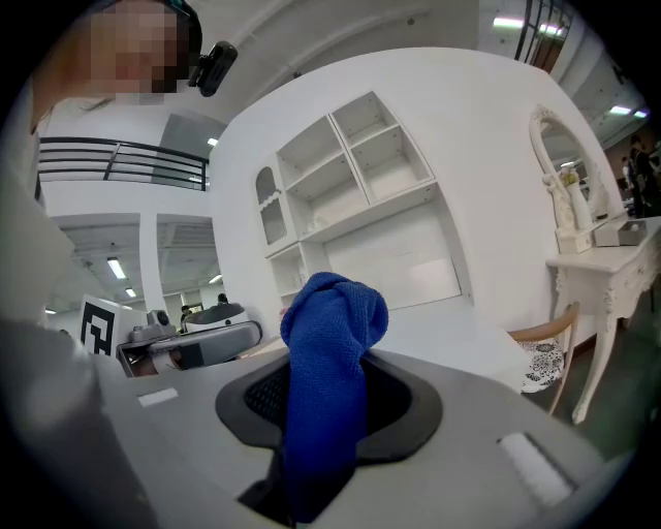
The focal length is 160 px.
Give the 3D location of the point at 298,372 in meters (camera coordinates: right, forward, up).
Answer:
(-0.019, 0.074, -0.057)

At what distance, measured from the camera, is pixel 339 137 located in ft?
2.127

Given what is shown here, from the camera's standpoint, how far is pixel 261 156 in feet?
3.962

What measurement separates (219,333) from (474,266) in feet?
2.353

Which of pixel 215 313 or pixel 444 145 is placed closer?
pixel 444 145

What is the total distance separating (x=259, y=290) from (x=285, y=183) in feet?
3.274

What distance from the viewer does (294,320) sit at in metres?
0.096

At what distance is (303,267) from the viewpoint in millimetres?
1110

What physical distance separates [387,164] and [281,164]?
2.132 feet

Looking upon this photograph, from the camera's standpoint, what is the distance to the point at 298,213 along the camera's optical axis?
87.2cm

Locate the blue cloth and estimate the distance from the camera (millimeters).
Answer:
(325,371), 74 millimeters

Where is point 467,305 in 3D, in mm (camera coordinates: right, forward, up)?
(546, 509, -153)

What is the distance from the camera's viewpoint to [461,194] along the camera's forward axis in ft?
1.521

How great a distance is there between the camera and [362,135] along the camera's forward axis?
81.8cm

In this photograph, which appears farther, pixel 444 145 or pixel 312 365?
pixel 444 145

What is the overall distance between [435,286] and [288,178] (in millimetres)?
1047

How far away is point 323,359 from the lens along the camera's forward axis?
7.6cm

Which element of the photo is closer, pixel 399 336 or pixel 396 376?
pixel 396 376
